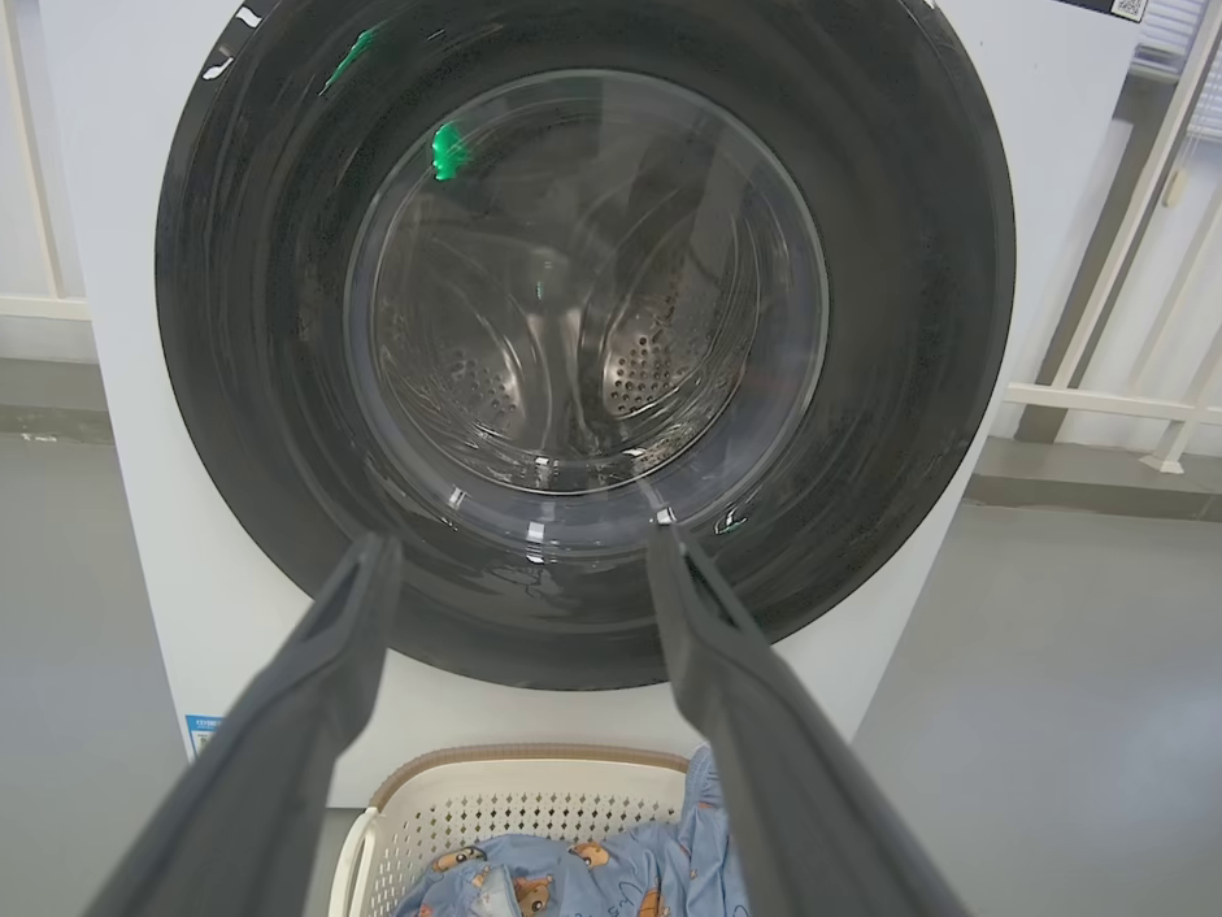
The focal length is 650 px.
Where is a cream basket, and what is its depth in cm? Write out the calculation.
Location: (564, 791)
Edges: (338, 859), (657, 752)
Apparent span = √((657 - 338)² + (859 - 752)²) = 336 px
Physical span ≈ 23.6 cm
Depth = focal length · physical span / apparent span = 650 · 23.6 / 336 = 45.7 cm
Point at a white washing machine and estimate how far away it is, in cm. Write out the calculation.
Location: (570, 256)
Edges: (108, 393), (997, 393)
Apparent span = 997 - 108 = 889 px
Physical span ≈ 50.1 cm
Depth = focal length · physical span / apparent span = 650 · 50.1 / 889 = 36.6 cm
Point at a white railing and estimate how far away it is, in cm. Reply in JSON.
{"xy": [1199, 405], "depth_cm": 110.5}
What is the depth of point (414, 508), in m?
0.415
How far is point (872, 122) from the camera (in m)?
0.299
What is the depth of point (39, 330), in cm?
113.0
